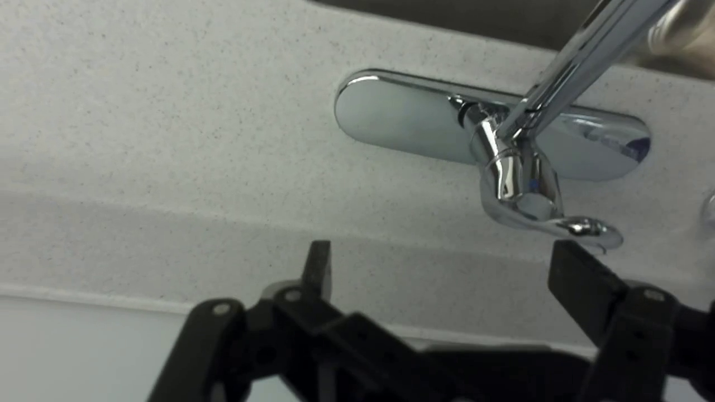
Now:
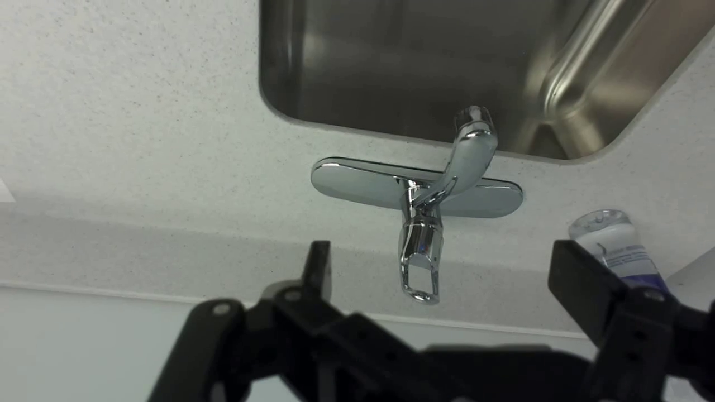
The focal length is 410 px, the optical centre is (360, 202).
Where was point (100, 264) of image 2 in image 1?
[5, 248]
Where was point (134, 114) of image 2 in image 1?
out of view
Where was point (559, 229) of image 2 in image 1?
[689, 205]
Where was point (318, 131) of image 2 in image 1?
[350, 17]
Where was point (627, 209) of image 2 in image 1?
out of view
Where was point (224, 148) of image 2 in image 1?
[203, 52]
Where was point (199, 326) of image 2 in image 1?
on the gripper
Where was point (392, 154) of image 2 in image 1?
[461, 63]
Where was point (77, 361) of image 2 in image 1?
out of view
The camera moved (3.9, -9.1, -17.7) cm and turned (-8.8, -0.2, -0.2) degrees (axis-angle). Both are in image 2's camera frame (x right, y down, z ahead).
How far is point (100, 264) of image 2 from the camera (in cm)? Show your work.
In image 1: (5, 248)
Lens distortion: small
Without the rotation = (5, 248) rotated by (8.8, 0.2, 0.2) degrees = (9, 184)
Parallax in x = 9 - 100 = -91 px
Pixels from centre = 9 - 360 = -351 px
Depth = (focal length * move right - pixels from centre * move ahead) / parallax = (410 * 3.9 - (-351) * (-17.7)) / (-91) = (1599 - 6212.7) / (-91) = -4613.7 / (-91) = 50.7 cm
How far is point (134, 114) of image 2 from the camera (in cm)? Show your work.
In image 1: out of view, so can't triangulate
Depth by eye ≈ 41.6 cm
